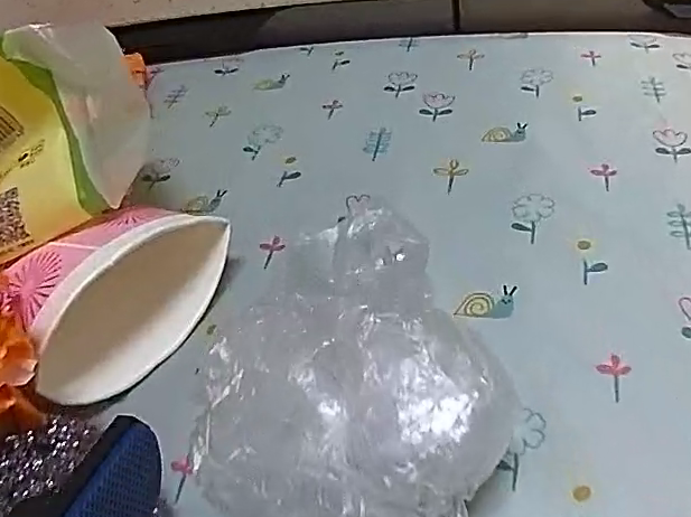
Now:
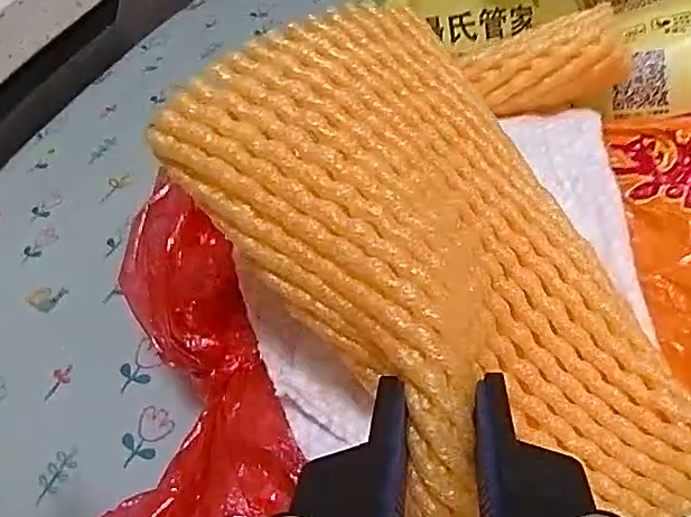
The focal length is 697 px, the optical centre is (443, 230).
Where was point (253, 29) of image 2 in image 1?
out of view
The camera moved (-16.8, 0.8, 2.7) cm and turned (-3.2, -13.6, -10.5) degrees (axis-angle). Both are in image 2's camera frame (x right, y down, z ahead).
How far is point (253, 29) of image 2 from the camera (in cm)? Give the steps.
In image 1: out of view, so can't triangulate
Depth by eye: about 40.9 cm
